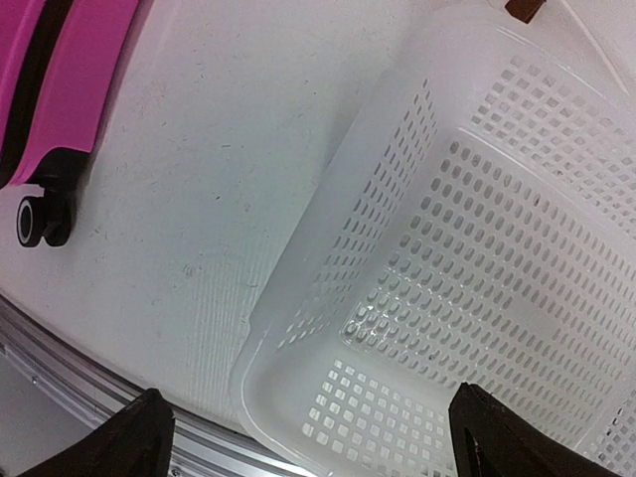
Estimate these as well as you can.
Prompt: How far does the spot at pixel x=297, y=164 sit from the spot at pixel x=437, y=312? Give it in mm. Roughly is fine. Don't use digits.
Response: one hundred fifty-five millimetres

Prompt: How far does the spot at pixel x=179, y=249 sit from the spot at pixel x=319, y=66? Give it in mm. Roughly is fine. Don't use digits.
Response: one hundred ninety-five millimetres

Prompt: How far does the spot at pixel x=450, y=255 sit from the spot at pixel x=268, y=268? Give it in mm. Roughly is fine. Don't use digits.
Response: one hundred thirty-nine millimetres

